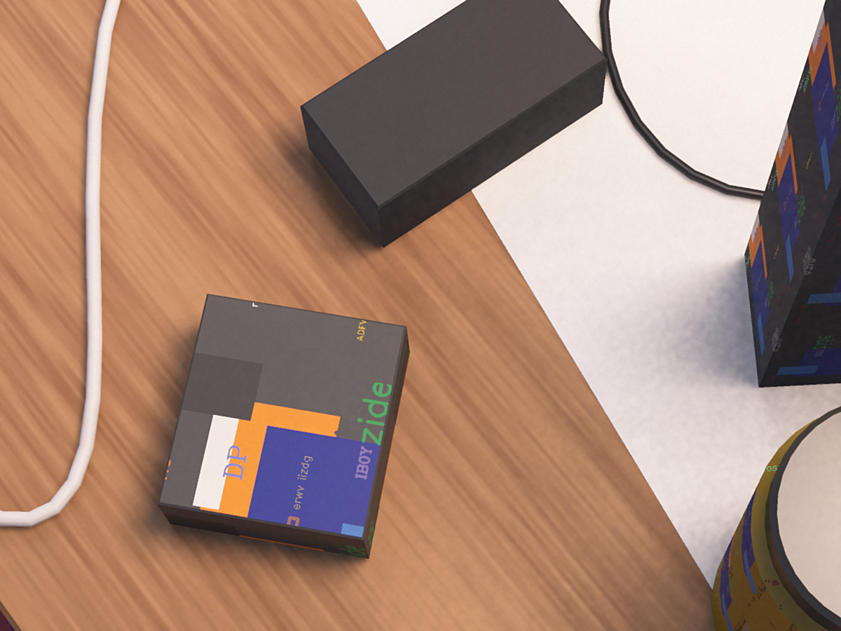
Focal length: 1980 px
60 in — is the surface at (733, 13) closer than that to the camera?
(a) Yes
(b) No
(a) Yes

So how far away from us is the box at pixel (286, 425) in this picture?
(a) 27.4 in
(b) 17.1 in
(a) 27.4 in

From the camera, how far is the surface at (626, 261)?
(a) 29.3 in
(b) 16.4 in
(c) 52.4 in
(a) 29.3 in

Say the depth of the surface at (231, 219).
(a) 15.3 in
(b) 29.8 in
(b) 29.8 in

The surface at (88, 259) — depth?
(a) 29.5 in
(b) 17.2 in
(a) 29.5 in

How far away does the surface at (282, 512) sit from the point where this was shot?
(a) 12.8 in
(b) 6.1 in
(c) 27.0 in
(c) 27.0 in

